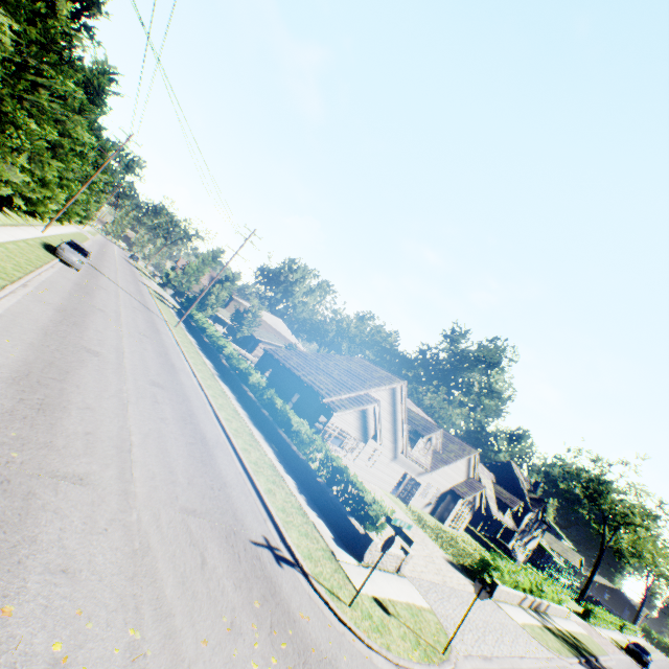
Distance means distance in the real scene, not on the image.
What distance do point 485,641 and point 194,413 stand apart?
561 inches

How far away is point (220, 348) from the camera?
3009 cm

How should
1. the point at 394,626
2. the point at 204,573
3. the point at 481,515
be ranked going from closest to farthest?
the point at 204,573
the point at 394,626
the point at 481,515

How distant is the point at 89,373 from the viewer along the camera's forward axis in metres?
10.8

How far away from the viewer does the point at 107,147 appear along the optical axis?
128ft

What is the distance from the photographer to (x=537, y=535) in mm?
51188

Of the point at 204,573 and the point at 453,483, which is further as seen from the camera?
the point at 453,483

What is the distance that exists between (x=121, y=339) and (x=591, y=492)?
225 ft

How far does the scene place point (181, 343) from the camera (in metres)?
25.8

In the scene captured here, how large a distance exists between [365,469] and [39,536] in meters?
23.1

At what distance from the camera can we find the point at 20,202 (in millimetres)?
20812

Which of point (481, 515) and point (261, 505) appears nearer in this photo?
point (261, 505)

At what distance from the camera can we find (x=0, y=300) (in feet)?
37.2

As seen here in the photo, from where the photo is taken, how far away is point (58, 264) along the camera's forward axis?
22281 mm

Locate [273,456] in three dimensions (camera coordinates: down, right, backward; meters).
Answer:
(5.65, -2.84, -15.53)

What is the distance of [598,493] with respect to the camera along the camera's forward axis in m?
53.4

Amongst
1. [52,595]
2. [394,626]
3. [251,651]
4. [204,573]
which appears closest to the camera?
[52,595]

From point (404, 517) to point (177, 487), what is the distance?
19239 mm

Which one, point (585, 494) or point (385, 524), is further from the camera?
point (585, 494)

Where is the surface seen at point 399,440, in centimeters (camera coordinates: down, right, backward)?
(856, 527, -2698)

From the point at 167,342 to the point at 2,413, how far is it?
1748 centimetres

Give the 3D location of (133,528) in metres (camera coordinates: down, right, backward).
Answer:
(3.59, -3.72, -6.19)

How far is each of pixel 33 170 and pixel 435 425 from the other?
111 feet
